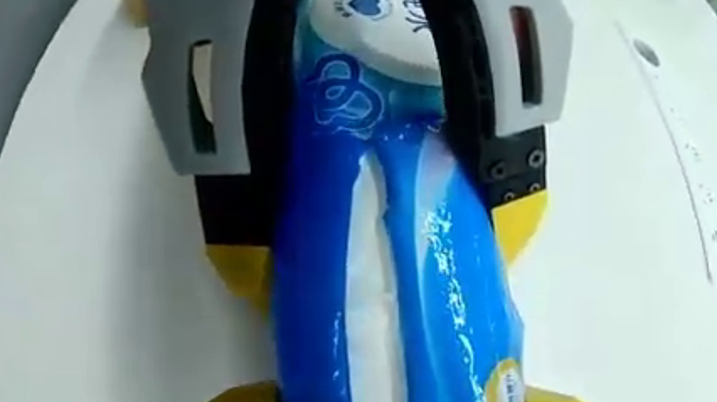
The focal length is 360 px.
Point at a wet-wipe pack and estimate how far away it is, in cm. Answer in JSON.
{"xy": [394, 313], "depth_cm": 8.2}
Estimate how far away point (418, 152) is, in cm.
9.5
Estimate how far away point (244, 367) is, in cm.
13.8
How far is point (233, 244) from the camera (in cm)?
9.3
